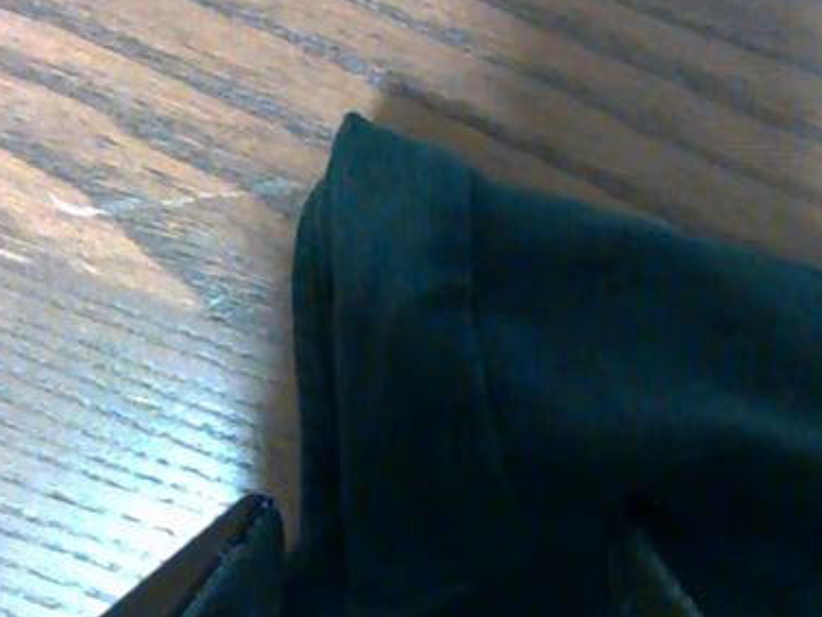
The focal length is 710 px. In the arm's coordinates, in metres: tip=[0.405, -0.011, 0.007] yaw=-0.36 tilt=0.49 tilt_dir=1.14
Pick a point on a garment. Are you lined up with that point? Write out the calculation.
Garment: at (672, 456)
Where the gripper would land: (423, 503)
Gap right in the picture ≈ 0.039 m
Gap up in the picture ≈ 0.007 m
Picture right, in the arm's axes = (cos(yaw), sin(yaw)) = (cos(-0.36), sin(-0.36)) = (0.936, -0.352)
Picture up, in the arm's axes = (-sin(yaw), cos(yaw)) = (0.352, 0.936)
Move = gap right × picture right + gap up × picture up = 0.039 × (0.936, -0.352) + 0.007 × (0.352, 0.936) = (0.039, -0.007) m
New position = tip + move = (0.405, -0.011) + (0.039, -0.007) = (0.444, -0.018) m
Distance to move = √(0.039² + (-0.007)²) = 0.040 m
Lined up (within 0.02 m)? 0.040 ≥ 0.02, so no
